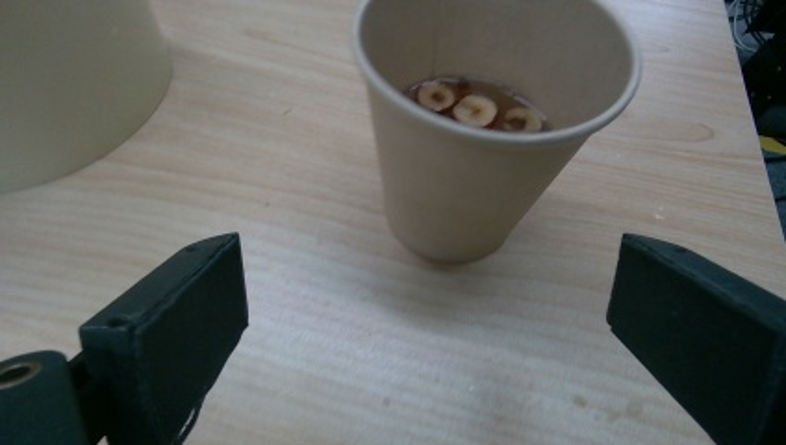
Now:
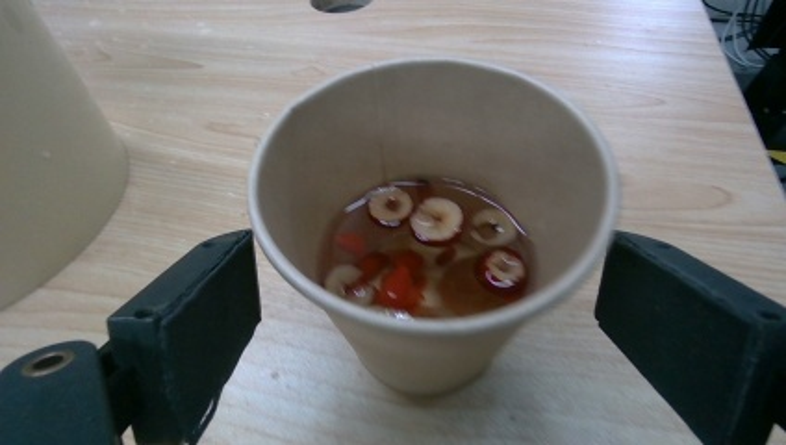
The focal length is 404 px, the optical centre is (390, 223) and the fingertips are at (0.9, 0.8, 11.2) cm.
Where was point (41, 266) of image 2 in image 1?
[100, 140]
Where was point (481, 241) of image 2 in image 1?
[510, 131]
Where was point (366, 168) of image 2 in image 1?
[420, 61]
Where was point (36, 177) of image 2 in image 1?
[105, 51]
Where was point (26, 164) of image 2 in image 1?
[99, 37]
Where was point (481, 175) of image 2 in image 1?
[517, 76]
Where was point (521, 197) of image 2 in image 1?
[550, 95]
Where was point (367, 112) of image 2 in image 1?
[432, 6]
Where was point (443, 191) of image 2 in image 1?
[482, 91]
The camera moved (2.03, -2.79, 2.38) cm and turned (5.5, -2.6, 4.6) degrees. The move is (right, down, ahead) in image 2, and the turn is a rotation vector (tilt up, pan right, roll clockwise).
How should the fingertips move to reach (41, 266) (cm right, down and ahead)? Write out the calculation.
Same point in image 1: (100, 140)
Lens distortion: small
Without the rotation = (100, 140) rotated by (-5.5, 2.6, -4.6) degrees = (126, 203)
Parallax in x = 126 - 41 = 85 px
Pixels from centre = 126 - 390 = -264 px
Depth = (focal length × move right - pixels from centre × move ahead) / parallax = (404 × 2.03 - (-264) × 2.38) / 85 = (820.12 - (-628.32)) / 85 = 1448.44 / 85 = 17.0 cm
Right of the camera ≈ -14.9 cm
Down from the camera ≈ 1.8 cm
From the fingertips = (right, down, depth) - fingertips = (-14.9, 1.8, 17.0) - (0.9, 0.8, 11.2) = (-15.8, 1.0, 5.8) cm
Is that point where the fingertips would close? no
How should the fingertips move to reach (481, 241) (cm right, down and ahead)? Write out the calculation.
Same point in image 1: (510, 131)
Lens distortion: small
Without the rotation = (510, 131) rotated by (-5.5, 2.6, -4.6) degrees = (522, 160)
Parallax in y = 160 - 241 = -81 px
Pixels from centre = 160 - 223 = -63 px
Depth = (focal length × move down - pixels from centre × move ahead) / parallax = (404 × (-2.79) - (-63) × 2.38) / (-81) = (-1127.16 - (-149.94)) / (-81) = -977.22 / (-81) = 12.1 cm
Right of the camera = (x - centre x) × depth / focal length = (481 - 390) × 12.1 / 404 = 2.7 cm
Down from the camera = (y - centre y) × depth / focal length = (241 - 223) × 12.1 / 404 = 0.5 cm
From the fingertips = (right, down, depth) - fingertips = (2.7, 0.5, 12.1) - (0.9, 0.8, 11.2) = (1.8, -0.3, 0.9) cm
Is that point where the fingertips would close? maybe
